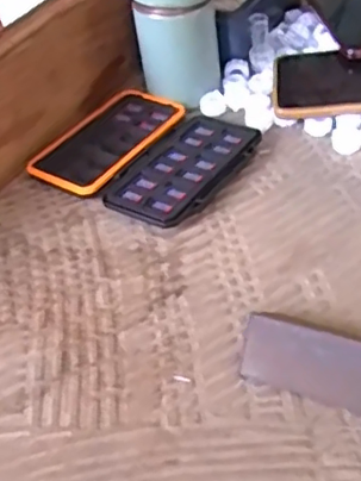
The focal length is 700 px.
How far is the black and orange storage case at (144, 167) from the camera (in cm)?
55.6
